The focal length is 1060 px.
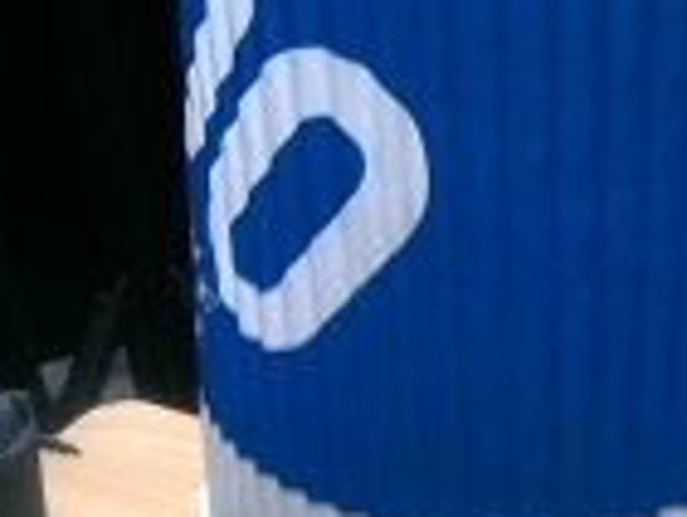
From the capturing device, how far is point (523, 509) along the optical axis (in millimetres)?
97

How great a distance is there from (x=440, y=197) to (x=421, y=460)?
0.03m

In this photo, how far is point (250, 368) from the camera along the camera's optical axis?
10.6cm

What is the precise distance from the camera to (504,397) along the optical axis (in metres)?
0.09

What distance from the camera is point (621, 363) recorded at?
3.67 inches

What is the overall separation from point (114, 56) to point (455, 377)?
1.28 meters

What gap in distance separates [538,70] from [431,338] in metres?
0.03

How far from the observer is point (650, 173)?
0.09m

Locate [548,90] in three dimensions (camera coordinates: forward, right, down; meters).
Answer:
(0.085, 0.016, -0.013)

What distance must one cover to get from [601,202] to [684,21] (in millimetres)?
15

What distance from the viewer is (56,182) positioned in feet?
4.54

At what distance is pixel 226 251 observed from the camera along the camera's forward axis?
10.3cm

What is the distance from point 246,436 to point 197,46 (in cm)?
4.1

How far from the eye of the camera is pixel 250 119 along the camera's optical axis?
0.10 m

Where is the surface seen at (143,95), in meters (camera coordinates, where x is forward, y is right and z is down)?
(1.359, -0.244, -0.197)

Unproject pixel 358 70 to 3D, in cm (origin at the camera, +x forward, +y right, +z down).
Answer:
(8.7, 0.1, -1.5)

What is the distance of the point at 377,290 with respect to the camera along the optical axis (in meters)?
0.09

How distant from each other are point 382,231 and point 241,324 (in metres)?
0.02
